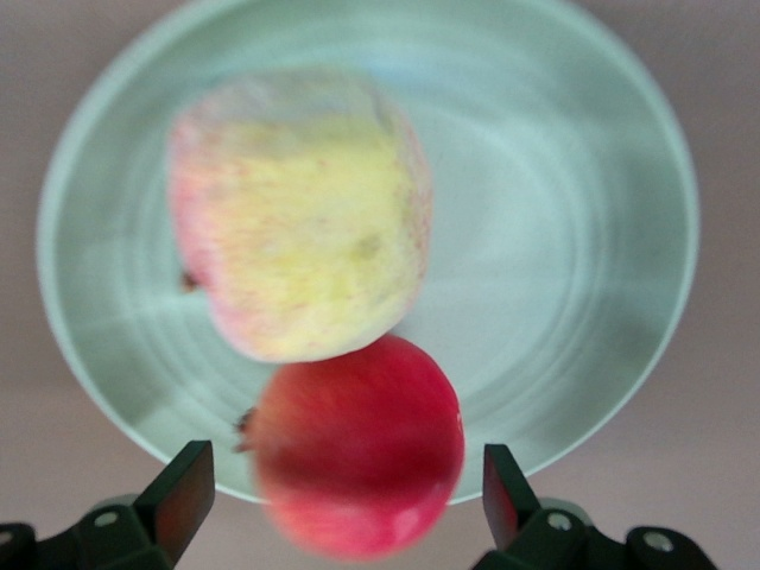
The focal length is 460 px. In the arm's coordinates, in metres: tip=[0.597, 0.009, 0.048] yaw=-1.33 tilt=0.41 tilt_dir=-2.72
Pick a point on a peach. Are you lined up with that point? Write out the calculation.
Peach: pixel (302, 189)
Where the gripper would land: (352, 454)
Error right in the picture ≈ -0.007 m
Error up in the picture ≈ 0.103 m
Picture right, in the arm's axes = (cos(yaw), sin(yaw)) = (cos(-1.33), sin(-1.33)) = (0.238, -0.971)
Picture up, in the arm's axes = (-sin(yaw), cos(yaw)) = (0.971, 0.238)
Move = error right × picture right + error up × picture up = -0.007 × (0.238, -0.971) + 0.103 × (0.971, 0.238) = (0.098, 0.031) m
New position = tip + move = (0.597, 0.009) + (0.098, 0.031) = (0.695, 0.040) m
Distance to move = √(0.098² + 0.031²) = 0.103 m
Lined up (within 0.02 m)? 0.103 ≥ 0.02, so no
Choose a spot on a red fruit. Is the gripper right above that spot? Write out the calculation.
Red fruit: pixel (354, 436)
Where the gripper would land: (352, 454)
Error right in the picture ≈ 0.001 m
Error up in the picture ≈ 0.026 m
Picture right, in the arm's axes = (cos(yaw), sin(yaw)) = (cos(-1.33), sin(-1.33)) = (0.238, -0.971)
Picture up, in the arm's axes = (-sin(yaw), cos(yaw)) = (0.971, 0.238)
Move = error right × picture right + error up × picture up = 0.001 × (0.238, -0.971) + 0.026 × (0.971, 0.238) = (0.025, 0.005) m
New position = tip + move = (0.597, 0.009) + (0.025, 0.005) = (0.622, 0.014) m
Distance to move = √(0.025² + 0.005²) = 0.025 m
Lined up (within 0.02 m)? 0.025 ≥ 0.02, so no
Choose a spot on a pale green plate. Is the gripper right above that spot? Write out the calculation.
Pale green plate: pixel (548, 311)
Where the gripper would land: (352, 454)
Error right in the picture ≈ 0.086 m
Error up in the picture ≈ 0.025 m
Picture right, in the arm's axes = (cos(yaw), sin(yaw)) = (cos(-1.33), sin(-1.33)) = (0.238, -0.971)
Picture up, in the arm's axes = (-sin(yaw), cos(yaw)) = (0.971, 0.238)
Move = error right × picture right + error up × picture up = 0.086 × (0.238, -0.971) + 0.025 × (0.971, 0.238) = (0.045, -0.078) m
New position = tip + move = (0.597, 0.009) + (0.045, -0.078) = (0.642, -0.069) m
Distance to move = √(0.045² + (-0.078)²) = 0.090 m
Lined up (within 0.02 m)? 0.090 ≥ 0.02, so no
